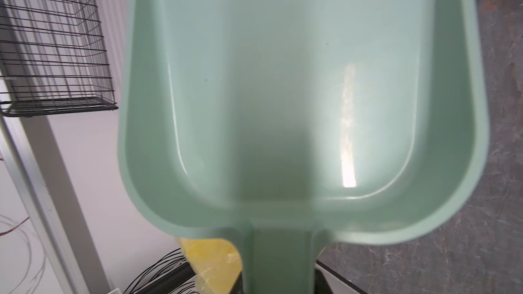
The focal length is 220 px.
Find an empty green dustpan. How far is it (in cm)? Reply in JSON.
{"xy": [302, 93], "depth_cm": 10.6}
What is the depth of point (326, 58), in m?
0.104
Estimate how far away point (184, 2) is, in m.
0.112
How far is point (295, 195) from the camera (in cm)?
10.9
